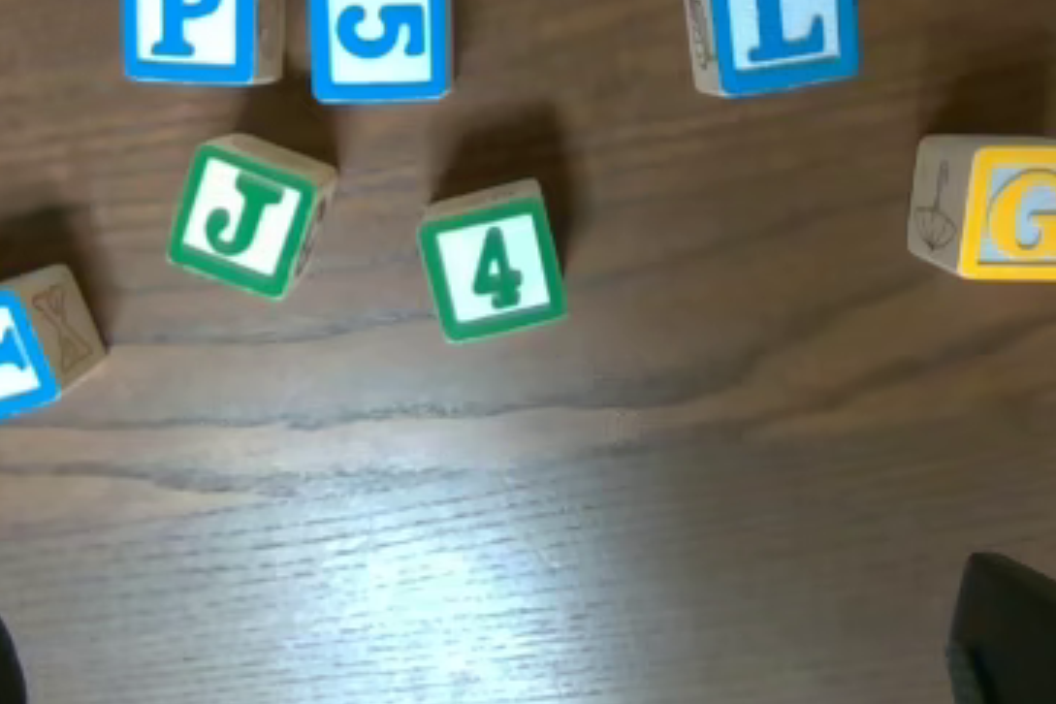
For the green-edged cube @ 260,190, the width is 31 mm.
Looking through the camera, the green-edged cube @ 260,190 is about 219 mm away.
